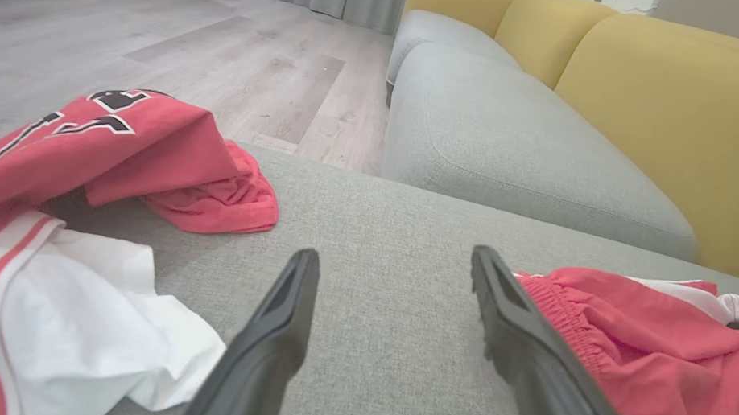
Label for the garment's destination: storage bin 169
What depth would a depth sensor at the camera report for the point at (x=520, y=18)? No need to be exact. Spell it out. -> two hundred eighteen centimetres
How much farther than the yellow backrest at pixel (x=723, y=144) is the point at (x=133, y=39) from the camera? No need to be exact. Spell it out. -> ninety-one centimetres
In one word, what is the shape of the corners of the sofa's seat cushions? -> Rounded
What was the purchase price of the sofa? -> The photo cannot show that.
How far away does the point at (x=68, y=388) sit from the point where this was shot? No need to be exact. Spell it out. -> fifteen centimetres
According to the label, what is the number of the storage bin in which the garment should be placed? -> Storage bin 169
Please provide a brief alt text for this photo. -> Gripper above a sofa with scattered clothing
